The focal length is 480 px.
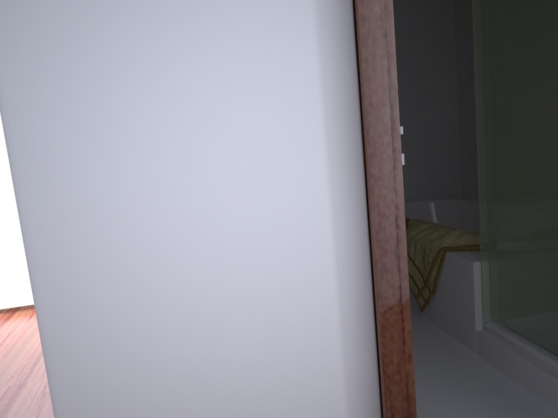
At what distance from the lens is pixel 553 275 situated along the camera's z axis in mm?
1804

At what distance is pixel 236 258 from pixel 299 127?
32 centimetres

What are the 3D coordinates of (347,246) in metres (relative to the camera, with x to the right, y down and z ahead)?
(0.16, 0.09, 1.13)

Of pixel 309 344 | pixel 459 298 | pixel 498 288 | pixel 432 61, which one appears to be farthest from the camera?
pixel 432 61

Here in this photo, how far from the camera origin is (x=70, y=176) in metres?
0.98

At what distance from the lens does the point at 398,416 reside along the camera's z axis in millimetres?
1150

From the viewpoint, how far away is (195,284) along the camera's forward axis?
1065 mm

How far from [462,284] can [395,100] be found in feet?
5.03

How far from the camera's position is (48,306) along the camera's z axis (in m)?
1.01

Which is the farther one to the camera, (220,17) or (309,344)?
(309,344)

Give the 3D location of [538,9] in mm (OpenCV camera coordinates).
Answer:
(922, -709, 1717)

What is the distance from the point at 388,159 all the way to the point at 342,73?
22 cm

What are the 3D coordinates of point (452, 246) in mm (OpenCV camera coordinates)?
(874, 189, 2441)

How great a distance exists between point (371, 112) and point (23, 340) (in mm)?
2834

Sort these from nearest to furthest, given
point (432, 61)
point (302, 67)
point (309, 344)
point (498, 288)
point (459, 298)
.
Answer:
point (302, 67) → point (309, 344) → point (498, 288) → point (459, 298) → point (432, 61)

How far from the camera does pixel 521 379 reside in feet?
6.46

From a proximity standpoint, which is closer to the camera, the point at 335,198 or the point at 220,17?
the point at 220,17

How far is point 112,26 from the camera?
0.97 m

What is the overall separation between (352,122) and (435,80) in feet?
10.4

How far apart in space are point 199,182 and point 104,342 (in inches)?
15.8

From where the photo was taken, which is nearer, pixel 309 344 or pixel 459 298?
pixel 309 344

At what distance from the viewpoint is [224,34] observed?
3.32 ft

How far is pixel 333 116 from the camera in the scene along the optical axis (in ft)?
3.54
